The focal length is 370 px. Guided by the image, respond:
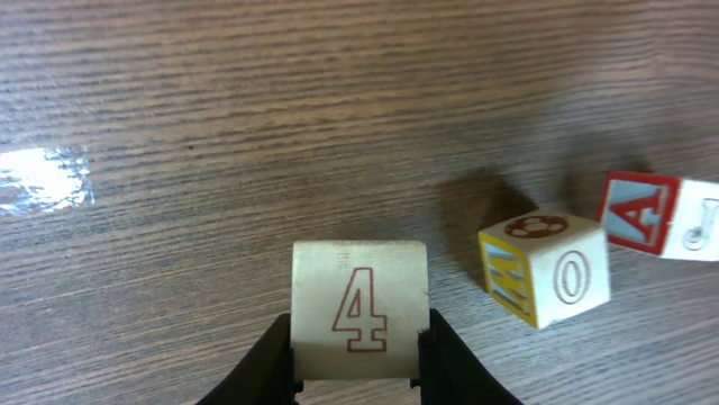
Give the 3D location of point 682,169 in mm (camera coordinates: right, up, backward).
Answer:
(146, 15, -163)

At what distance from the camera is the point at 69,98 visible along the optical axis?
103 mm

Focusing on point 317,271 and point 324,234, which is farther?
point 324,234

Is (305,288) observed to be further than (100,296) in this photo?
No

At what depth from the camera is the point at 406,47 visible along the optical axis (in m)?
0.123

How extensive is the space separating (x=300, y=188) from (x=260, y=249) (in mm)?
25

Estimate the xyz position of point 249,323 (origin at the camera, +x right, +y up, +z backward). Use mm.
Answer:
(-38, -42, -127)

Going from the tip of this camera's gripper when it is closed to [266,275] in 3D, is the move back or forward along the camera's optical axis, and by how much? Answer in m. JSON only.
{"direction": "forward", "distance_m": 0.030}

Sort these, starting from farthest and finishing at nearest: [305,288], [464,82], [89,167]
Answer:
[464,82], [89,167], [305,288]

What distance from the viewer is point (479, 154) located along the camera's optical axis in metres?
0.137

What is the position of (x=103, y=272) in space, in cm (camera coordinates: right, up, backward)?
(-8.0, -2.2, -11.3)

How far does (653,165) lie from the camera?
15.9cm

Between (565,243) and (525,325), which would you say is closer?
(565,243)

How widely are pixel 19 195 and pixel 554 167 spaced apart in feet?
0.597

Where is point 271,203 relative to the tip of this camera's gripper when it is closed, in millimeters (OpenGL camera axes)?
(-29, 34, -26)

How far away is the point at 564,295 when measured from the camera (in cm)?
12.0

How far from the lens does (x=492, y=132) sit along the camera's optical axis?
0.137m

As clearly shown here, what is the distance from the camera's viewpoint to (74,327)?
114mm

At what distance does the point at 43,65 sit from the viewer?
0.100 meters

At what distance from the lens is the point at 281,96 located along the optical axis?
116 millimetres

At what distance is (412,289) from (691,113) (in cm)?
16.4

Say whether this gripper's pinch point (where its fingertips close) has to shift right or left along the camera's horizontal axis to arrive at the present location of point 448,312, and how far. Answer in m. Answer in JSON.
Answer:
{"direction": "right", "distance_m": 0.037}

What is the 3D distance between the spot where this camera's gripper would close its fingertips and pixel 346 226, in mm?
43

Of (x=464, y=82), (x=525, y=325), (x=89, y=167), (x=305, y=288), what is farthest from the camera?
(x=525, y=325)

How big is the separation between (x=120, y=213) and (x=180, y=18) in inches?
2.40

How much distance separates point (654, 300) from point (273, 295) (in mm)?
178

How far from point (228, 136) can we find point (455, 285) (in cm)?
10.0
